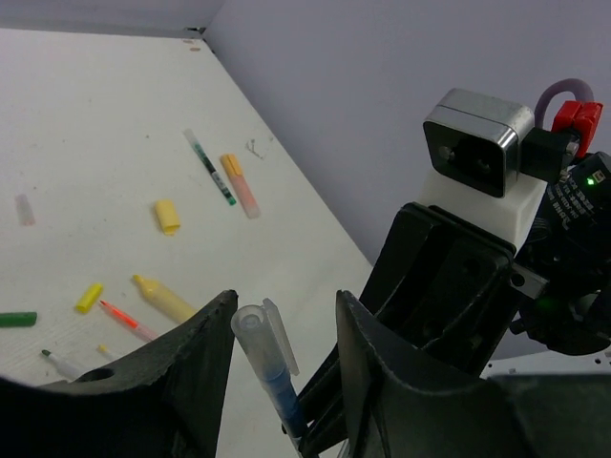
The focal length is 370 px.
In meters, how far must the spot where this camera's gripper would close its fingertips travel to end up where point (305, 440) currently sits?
0.07

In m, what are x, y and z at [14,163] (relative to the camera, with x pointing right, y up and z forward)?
(-0.316, 0.073, 0.392)

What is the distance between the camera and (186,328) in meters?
0.10

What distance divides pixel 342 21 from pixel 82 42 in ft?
1.42

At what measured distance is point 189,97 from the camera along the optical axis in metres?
0.64

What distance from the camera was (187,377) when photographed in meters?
0.07

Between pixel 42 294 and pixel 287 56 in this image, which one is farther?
pixel 287 56

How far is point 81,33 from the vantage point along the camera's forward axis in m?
0.55

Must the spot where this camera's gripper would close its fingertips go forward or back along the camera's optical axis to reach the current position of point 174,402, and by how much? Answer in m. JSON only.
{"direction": "back", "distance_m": 0.081}

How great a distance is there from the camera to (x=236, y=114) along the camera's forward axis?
28.15 inches

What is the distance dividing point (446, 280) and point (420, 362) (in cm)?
10.0

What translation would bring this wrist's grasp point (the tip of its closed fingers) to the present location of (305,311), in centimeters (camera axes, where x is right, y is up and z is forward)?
(0.0, -10.1, 44.0)

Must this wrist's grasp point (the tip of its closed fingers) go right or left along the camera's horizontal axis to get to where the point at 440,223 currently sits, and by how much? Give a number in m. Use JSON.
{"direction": "right", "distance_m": 0.071}

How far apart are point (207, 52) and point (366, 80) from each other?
32.8 cm

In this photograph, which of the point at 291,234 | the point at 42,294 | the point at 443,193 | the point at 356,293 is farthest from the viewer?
the point at 356,293

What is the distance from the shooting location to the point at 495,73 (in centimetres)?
61.0

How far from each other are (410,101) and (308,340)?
46.2cm

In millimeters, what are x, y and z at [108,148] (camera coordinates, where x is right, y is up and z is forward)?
(-264, 109, 481)

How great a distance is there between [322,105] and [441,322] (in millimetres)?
666

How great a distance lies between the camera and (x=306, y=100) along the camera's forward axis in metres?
0.77

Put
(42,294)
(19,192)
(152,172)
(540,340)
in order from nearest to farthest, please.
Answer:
1. (540,340)
2. (42,294)
3. (19,192)
4. (152,172)

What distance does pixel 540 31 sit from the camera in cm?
56.1

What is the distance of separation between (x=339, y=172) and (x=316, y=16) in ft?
0.99

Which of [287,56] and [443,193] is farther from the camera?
[287,56]

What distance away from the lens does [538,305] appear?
0.26 metres

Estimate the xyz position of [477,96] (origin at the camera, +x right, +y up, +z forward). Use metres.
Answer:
(0.073, 0.059, 0.162)

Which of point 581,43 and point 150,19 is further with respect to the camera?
point 150,19
